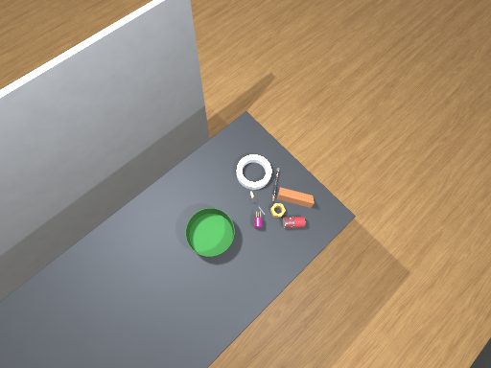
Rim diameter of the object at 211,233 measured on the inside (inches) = 5
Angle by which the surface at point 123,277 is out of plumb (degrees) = 90
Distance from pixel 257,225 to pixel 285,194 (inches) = 5
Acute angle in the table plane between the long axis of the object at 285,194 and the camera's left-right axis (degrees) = 14
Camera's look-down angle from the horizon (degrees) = 71
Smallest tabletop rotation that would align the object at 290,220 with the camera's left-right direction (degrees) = 3
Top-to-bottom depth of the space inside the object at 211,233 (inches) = 2
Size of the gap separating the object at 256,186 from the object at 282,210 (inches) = 3
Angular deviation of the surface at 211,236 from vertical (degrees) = 90
